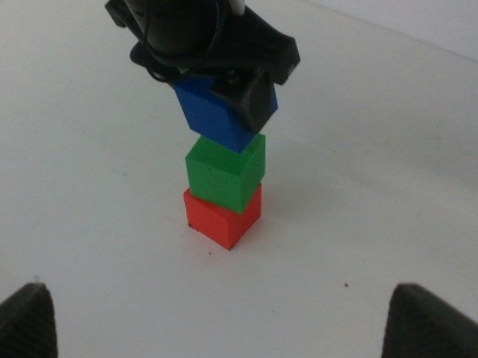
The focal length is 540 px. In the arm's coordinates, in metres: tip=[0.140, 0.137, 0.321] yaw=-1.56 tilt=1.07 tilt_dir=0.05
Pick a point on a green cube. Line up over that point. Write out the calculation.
Green cube: pixel (226, 173)
Where the gripper would land: below the picture
Error right in the picture ~ 0.007 m
Error up in the picture ~ 0.228 m
Picture right, in the arm's axes = (cos(yaw), sin(yaw)) = (cos(-1.56), sin(-1.56)) = (0.011, -1.000)
Picture up, in the arm's axes = (-sin(yaw), cos(yaw)) = (1.000, 0.011)
Move = error right * picture right + error up * picture up = 0.007 * (0.011, -1.000) + 0.228 * (1.000, 0.011) = (0.228, -0.004) m
Target = tip + move = (0.140, 0.137) + (0.228, -0.004) = (0.368, 0.133) m
Length of the move = sqrt(0.228**2 + (-0.004)**2) = 0.228 m
Lined up to begin with (within 0.02 m)? 0.228 >= 0.02, so no
